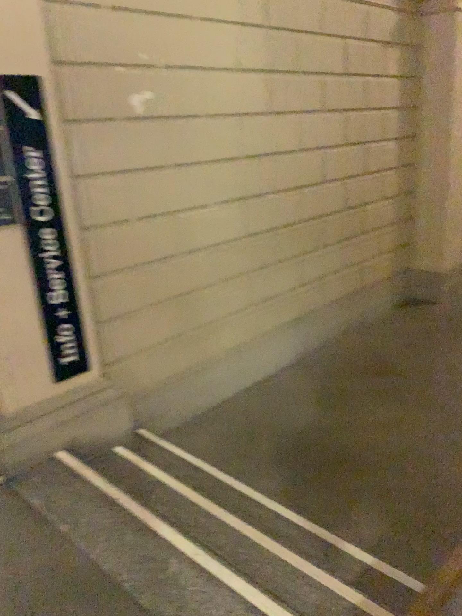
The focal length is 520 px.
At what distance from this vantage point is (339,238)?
15.6 ft

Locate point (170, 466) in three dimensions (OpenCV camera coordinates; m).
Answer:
(-0.34, 0.90, 2.90)

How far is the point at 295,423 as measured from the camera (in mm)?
3566

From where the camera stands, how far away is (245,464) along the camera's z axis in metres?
3.13

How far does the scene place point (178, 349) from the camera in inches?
140

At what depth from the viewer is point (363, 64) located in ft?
15.0

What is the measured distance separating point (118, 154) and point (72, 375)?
4.16ft

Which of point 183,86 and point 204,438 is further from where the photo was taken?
point 204,438

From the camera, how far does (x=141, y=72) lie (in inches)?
116

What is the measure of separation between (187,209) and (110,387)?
49.4 inches

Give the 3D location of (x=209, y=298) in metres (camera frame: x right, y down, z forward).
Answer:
(-0.16, -0.06, 3.70)

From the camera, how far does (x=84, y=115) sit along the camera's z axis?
8.98ft

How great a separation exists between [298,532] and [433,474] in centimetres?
100

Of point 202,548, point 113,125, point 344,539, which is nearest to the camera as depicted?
point 202,548

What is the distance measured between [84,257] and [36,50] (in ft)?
3.43

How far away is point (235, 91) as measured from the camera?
3504mm

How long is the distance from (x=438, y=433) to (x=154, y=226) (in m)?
2.25

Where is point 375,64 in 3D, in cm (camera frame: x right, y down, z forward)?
(132, -222, 474)

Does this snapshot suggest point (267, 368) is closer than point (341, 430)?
No

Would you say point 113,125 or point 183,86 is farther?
point 183,86

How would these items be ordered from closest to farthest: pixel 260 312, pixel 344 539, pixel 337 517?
pixel 344 539 → pixel 337 517 → pixel 260 312

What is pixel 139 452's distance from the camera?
9.76 ft

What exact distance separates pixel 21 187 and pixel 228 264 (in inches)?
66.3
